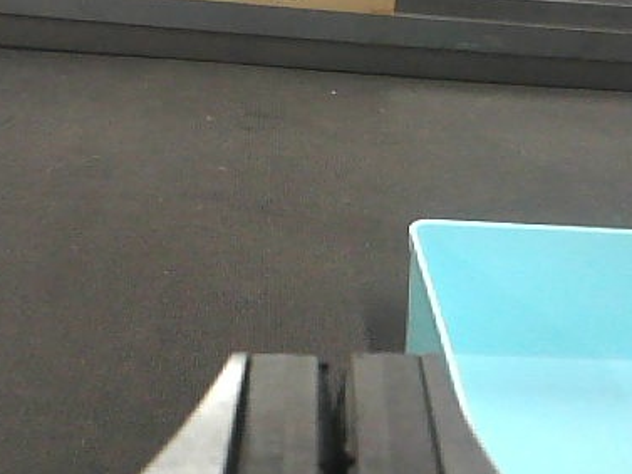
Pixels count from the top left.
Operator: From this vantage point, how far off is point 502,242?
Robot: 525 millimeters
Operator: What's farther from the viewpoint: point 19,412 or point 277,139?
Robot: point 277,139
Operator: Tell me the distance between the camera and point 460,290.
Robot: 538 millimeters
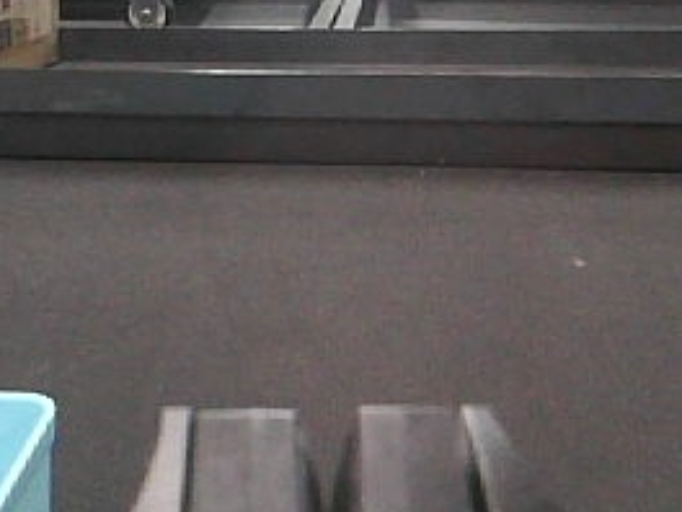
Operator: From this vantage point, how far off is point 598,68?
Robot: 1228 millimeters
Operator: What's farther from the viewpoint: point 277,125 or point 21,412?
Robot: point 277,125
Operator: Tell me the distance between the camera and point 422,425.
Robot: 109 millimeters
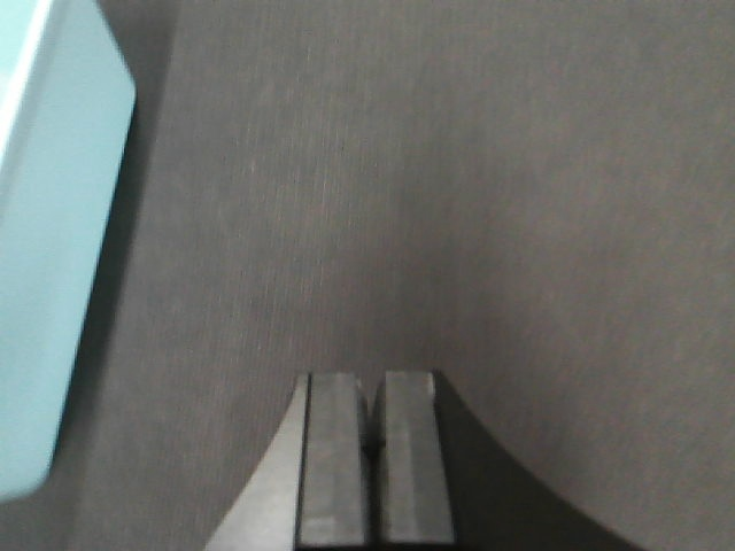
Operator: From this vantage point, how far off is point 30,454?
Robot: 239 millimeters
Operator: What's farther from the viewpoint: point 457,436 or point 316,243?
Robot: point 316,243
Operator: Tell me the distance between the camera and point 554,163.
Robot: 316 millimeters
